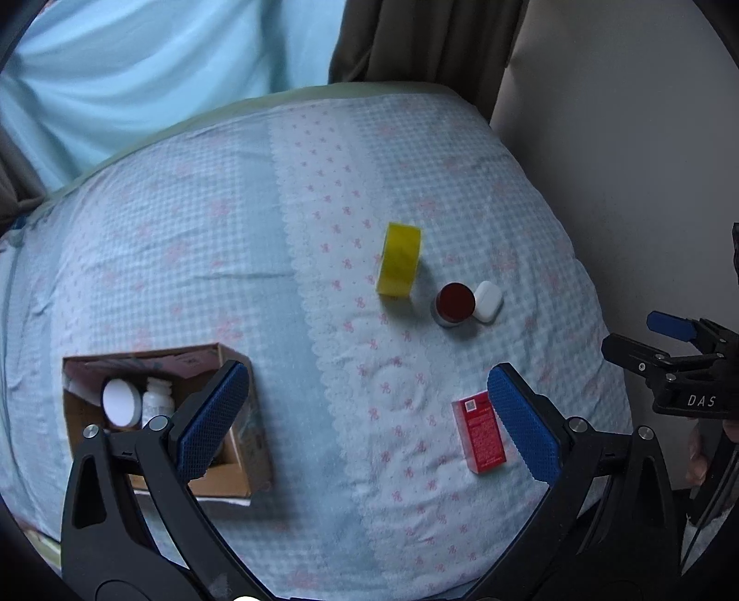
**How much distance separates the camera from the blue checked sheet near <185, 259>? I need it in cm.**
39 cm

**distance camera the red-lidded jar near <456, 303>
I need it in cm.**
36 cm

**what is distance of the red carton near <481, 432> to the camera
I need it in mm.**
291 mm

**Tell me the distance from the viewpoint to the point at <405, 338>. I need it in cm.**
37 cm

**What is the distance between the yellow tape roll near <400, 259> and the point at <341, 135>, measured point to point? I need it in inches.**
13 in

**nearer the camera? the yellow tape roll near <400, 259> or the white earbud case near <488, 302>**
The yellow tape roll

